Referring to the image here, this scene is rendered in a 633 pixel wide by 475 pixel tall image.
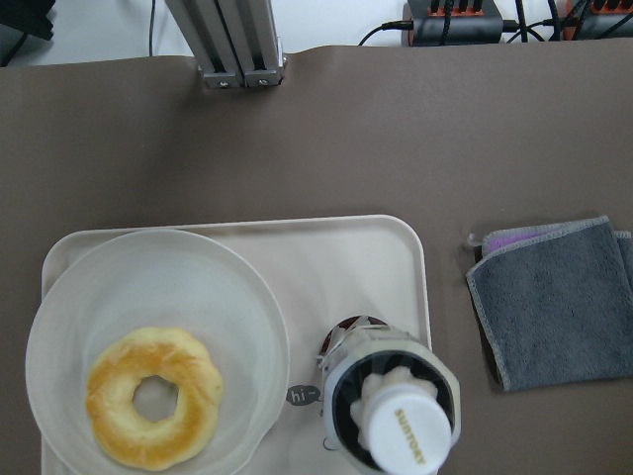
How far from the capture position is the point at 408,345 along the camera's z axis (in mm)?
216

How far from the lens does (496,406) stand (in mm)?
364

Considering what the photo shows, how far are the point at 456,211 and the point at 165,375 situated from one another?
265mm

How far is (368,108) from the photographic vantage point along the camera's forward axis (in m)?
0.40

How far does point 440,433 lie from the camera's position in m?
0.17

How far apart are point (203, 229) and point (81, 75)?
0.581 feet

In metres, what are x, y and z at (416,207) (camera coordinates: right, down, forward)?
(0.083, -0.024, 0.384)

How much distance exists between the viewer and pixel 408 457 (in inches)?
6.57

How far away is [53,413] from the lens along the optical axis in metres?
0.35

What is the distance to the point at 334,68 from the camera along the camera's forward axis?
400 mm

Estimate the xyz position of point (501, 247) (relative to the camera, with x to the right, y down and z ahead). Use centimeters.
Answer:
(14.7, 0.9, 36.5)

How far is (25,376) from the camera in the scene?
0.37m

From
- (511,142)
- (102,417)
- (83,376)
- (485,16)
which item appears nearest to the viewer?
(102,417)

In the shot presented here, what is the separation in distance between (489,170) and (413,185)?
0.214ft

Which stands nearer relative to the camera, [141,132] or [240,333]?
[240,333]

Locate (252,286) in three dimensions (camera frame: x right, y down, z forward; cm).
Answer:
(-5.2, 4.0, 36.4)

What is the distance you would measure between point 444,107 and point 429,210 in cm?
9.1

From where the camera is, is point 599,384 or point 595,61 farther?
point 595,61

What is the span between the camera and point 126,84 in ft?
1.31

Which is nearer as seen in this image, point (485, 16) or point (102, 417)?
point (102, 417)

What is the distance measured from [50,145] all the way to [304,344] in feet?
0.90

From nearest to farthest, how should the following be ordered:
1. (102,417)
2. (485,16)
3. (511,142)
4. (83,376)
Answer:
(102,417) < (83,376) < (511,142) < (485,16)

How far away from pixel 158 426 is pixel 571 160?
1.293 ft
